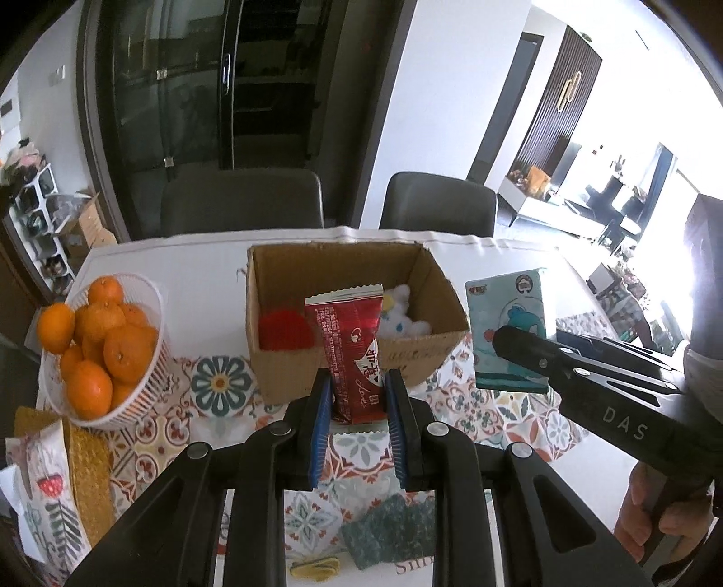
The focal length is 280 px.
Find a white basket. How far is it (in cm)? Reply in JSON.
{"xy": [139, 290], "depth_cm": 35.0}
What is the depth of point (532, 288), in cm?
12.9
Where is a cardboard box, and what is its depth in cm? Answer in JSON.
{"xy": [284, 274], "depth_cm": 35.5}
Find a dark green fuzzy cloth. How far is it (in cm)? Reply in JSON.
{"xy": [395, 533], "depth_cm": 24.8}
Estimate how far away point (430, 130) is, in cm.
119.3
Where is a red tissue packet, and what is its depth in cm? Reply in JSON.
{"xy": [345, 314], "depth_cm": 11.2}
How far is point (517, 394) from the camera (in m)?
0.42
